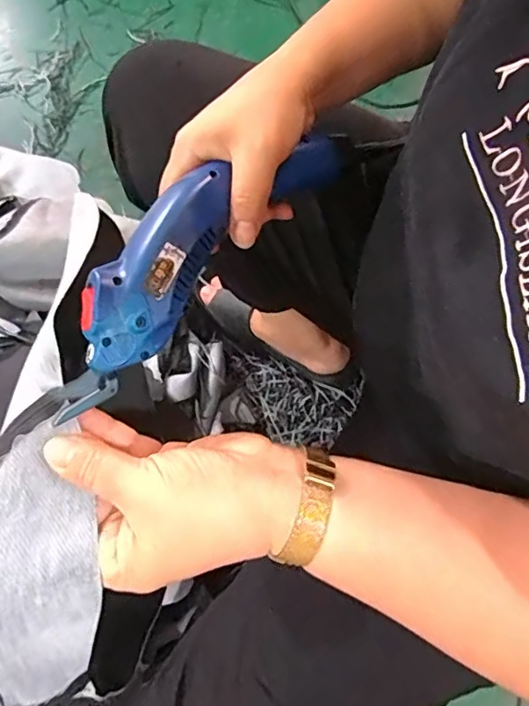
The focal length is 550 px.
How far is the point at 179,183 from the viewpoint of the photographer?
31.2cm

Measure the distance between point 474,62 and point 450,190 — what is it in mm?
60

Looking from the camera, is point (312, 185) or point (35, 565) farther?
point (312, 185)

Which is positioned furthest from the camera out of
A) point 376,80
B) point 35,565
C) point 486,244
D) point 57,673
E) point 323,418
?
point 323,418

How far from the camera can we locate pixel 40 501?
11.20 inches

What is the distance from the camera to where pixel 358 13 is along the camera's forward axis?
32.1cm

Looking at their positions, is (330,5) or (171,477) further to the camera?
(330,5)

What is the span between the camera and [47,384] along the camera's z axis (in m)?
0.296

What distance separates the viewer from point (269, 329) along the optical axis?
0.684 metres

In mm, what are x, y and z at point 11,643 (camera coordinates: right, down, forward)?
(-119, 134, 282)

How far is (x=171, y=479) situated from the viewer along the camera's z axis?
26.7cm

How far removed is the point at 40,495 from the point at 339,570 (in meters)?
0.150

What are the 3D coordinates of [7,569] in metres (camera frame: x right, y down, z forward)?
(-0.120, 0.099, 0.274)

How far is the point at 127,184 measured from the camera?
0.477m

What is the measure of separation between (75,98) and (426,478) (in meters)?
0.888

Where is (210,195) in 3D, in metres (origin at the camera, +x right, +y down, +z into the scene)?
(-0.032, -0.092, 0.308)

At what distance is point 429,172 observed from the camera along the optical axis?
268 mm

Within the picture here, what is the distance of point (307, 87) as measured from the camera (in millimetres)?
317

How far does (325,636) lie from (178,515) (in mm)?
272

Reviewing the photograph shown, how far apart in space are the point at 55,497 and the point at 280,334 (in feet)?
1.398

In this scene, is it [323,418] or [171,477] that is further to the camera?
[323,418]

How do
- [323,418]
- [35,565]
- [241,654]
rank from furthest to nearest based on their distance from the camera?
[323,418], [241,654], [35,565]

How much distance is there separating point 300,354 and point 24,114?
65.0 cm
